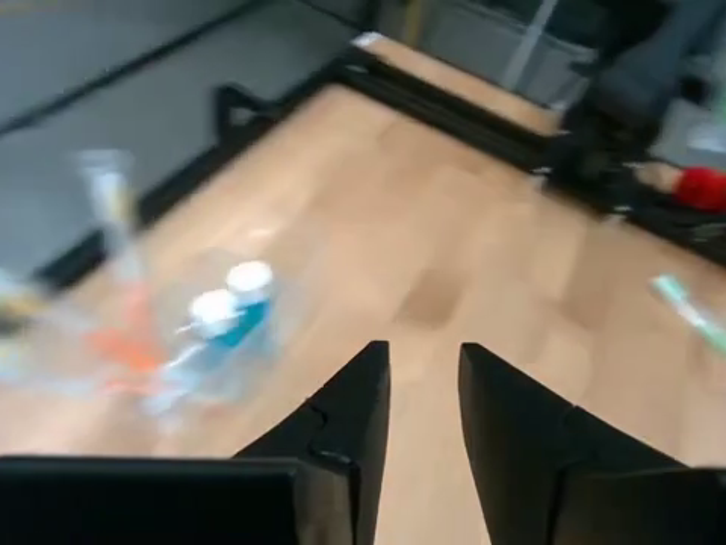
Prompt: If I'm looking through this camera, how far away is the point at column 515, row 162 in millimeters? Format: JSON
Response: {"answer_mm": 638}

Prompt: What's the camera's distance to the point at column 145, row 318 in millimeters? Format: JSON
Response: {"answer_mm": 401}

Prompt: How far would I have to move to get from the point at column 515, row 162 to the point at column 327, row 94 in a straight line in millimeters? Format: JSON
Response: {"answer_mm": 267}

Prompt: depth from camera for the point at column 327, row 94
Use millimeters. Format: JSON
Response: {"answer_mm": 666}

Prompt: The point at column 637, row 241 and the point at column 201, row 132: distance in millimeters? Format: JSON
Response: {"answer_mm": 1699}

Prompt: Tell me how far it is between the point at column 167, row 342 and the point at column 145, row 318. Use millimeters. Format: JSON
Response: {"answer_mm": 27}

Prompt: Which is closer: the point at column 167, row 342, the point at column 637, row 241? Format: JSON
Response: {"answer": "point at column 167, row 342"}

Prompt: What distance is the point at column 511, row 355 from the camera at in millimeters? Format: JSON
Response: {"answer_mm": 452}

